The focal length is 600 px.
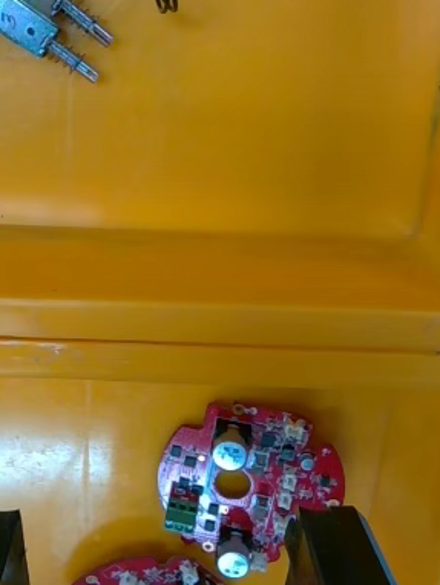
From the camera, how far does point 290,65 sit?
0.239 m

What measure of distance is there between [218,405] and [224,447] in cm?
2.1

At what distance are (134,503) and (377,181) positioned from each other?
0.658 feet

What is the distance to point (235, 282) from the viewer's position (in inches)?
8.82

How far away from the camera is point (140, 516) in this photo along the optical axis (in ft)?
1.056

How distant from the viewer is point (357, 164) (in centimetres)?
25.9

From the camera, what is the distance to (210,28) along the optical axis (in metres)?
0.230

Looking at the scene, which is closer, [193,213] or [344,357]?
[344,357]

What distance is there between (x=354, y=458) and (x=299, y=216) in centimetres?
13.3

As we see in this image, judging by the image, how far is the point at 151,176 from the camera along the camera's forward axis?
9.89 inches

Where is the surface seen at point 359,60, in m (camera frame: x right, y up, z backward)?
(0.056, 0.094, -0.242)

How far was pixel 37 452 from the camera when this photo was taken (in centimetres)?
29.9

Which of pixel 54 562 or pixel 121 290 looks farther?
pixel 54 562

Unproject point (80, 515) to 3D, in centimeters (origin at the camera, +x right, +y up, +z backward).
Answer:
(-7.3, -11.6, -31.8)

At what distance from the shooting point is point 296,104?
0.246 metres

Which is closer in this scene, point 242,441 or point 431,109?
point 431,109

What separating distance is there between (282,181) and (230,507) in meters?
0.166
